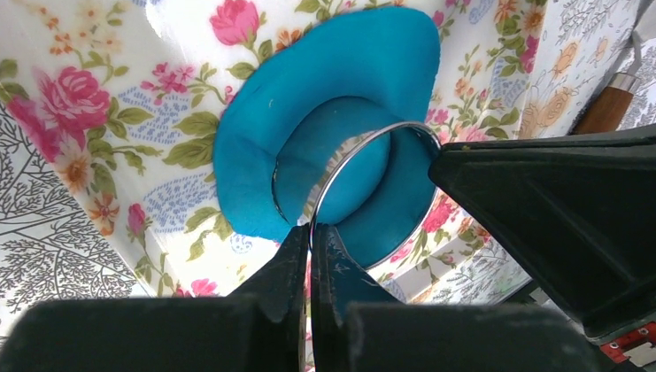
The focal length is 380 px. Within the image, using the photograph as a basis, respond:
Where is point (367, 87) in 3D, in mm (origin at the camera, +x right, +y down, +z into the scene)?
(17, -42, 161)

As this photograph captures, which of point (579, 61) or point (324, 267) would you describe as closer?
point (324, 267)

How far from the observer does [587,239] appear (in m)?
0.138

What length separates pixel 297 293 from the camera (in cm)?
7.9

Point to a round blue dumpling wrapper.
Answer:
(349, 171)

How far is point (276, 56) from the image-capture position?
0.436 ft

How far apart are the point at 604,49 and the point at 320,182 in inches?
10.02

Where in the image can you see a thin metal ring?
(386, 127)

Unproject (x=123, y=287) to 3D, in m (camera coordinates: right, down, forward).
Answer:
(-0.082, 0.041, 0.149)

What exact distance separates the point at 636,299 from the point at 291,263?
0.121m

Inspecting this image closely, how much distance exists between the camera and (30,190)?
0.113 m

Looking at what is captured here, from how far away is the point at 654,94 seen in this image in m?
0.376

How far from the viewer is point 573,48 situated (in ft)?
0.808

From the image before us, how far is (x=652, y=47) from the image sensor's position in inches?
12.45

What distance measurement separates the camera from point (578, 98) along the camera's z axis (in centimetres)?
28.7

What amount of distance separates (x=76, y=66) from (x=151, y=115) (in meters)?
0.025

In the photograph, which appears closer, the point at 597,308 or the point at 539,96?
the point at 597,308

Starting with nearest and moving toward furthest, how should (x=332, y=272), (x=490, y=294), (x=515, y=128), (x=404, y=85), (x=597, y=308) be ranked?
(x=332, y=272), (x=597, y=308), (x=404, y=85), (x=515, y=128), (x=490, y=294)
